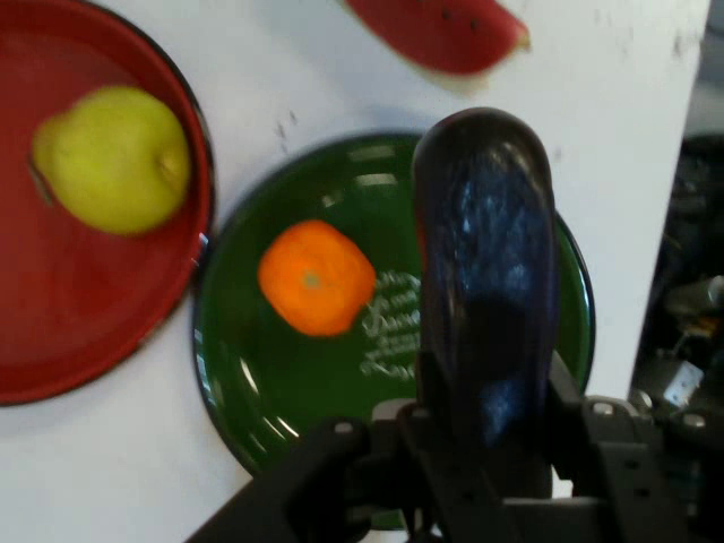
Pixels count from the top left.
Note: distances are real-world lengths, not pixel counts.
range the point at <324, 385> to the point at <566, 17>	266mm.
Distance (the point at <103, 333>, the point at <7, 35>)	190mm.
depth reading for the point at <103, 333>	411mm.
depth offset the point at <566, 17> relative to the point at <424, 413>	280mm.
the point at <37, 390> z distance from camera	385mm.
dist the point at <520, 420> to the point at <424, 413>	26mm.
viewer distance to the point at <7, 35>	417mm.
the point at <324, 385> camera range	406mm.
